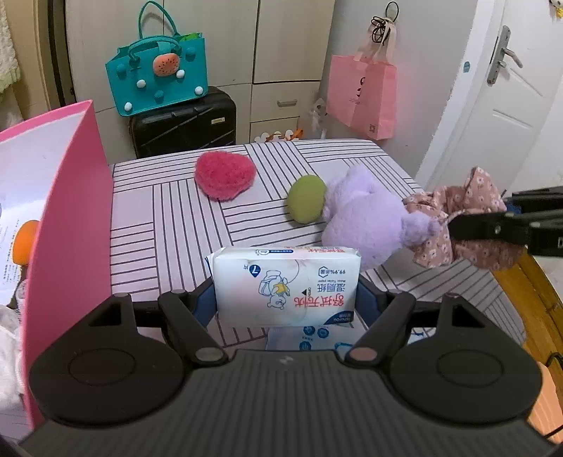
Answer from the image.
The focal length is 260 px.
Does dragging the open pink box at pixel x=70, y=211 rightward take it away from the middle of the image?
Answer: no
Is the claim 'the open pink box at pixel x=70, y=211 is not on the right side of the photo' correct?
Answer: yes
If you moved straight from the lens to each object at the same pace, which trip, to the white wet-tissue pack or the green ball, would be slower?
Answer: the green ball
